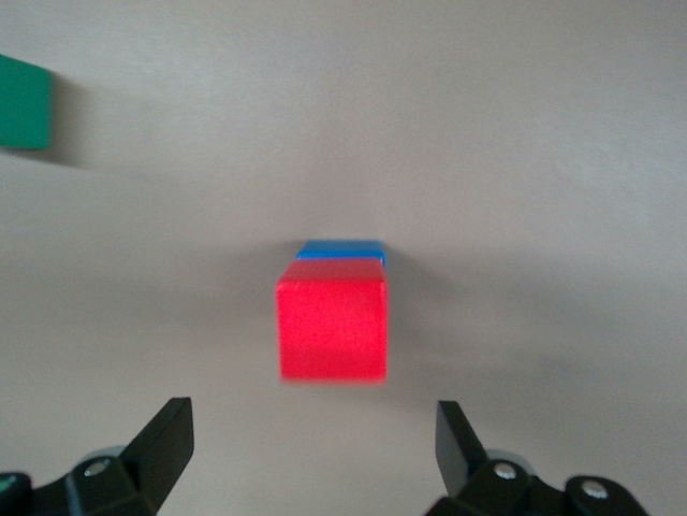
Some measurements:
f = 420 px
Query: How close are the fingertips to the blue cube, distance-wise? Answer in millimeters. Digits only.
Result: 110
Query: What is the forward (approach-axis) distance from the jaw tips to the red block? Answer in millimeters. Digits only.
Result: 25
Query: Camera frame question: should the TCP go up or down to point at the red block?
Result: up
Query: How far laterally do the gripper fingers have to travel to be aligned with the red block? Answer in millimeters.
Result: 4 right
